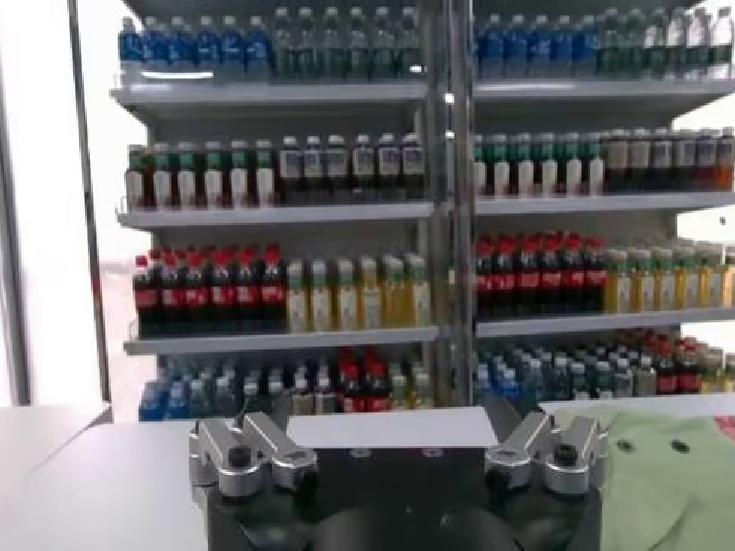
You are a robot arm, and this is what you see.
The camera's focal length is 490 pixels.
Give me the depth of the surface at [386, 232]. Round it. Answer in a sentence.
The camera is 1.7 metres from the surface at [386, 232].
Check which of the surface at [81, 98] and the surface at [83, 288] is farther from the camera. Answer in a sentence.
The surface at [83, 288] is further away.
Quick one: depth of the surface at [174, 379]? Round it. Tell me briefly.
Roughly 1.5 metres from the viewpoint.
